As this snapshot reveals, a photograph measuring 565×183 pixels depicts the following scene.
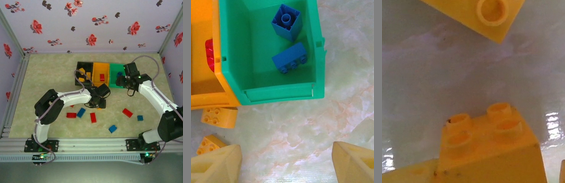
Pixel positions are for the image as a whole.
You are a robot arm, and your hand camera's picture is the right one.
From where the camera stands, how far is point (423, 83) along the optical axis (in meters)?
0.099

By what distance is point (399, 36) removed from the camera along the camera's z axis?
0.093 meters

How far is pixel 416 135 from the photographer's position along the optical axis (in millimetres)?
105

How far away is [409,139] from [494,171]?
0.044 metres

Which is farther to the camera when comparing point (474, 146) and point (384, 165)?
point (384, 165)

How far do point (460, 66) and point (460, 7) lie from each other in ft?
0.095

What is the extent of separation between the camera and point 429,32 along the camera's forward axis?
0.094 meters

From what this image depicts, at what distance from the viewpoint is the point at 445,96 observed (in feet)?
0.332

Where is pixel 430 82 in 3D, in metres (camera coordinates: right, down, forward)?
(-0.017, -0.004, 0.099)

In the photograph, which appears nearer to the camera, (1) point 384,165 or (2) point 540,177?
(2) point 540,177

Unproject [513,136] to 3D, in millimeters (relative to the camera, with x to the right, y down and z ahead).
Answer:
(13, 14, 78)

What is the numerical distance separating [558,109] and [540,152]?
3.8 centimetres

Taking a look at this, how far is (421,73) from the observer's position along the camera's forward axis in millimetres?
98

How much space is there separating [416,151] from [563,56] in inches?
2.86

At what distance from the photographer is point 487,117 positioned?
3.91 inches

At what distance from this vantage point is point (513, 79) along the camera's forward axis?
10.1 cm

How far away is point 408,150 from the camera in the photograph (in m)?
0.106

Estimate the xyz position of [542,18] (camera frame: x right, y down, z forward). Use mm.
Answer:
(28, -29, 95)

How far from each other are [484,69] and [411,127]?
3.8cm

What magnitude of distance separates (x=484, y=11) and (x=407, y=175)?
5.5cm

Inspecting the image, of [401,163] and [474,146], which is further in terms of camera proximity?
[401,163]
